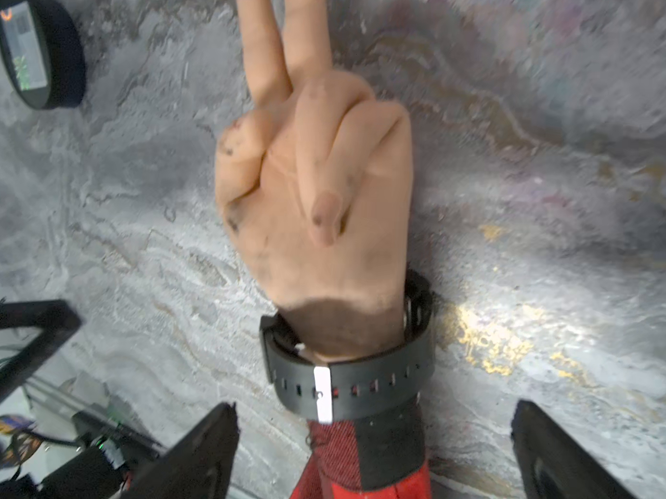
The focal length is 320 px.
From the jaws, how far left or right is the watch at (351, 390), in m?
0.011 meters to the left, more or less.
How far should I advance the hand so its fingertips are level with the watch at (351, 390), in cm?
Around 2.4 centimeters forward.
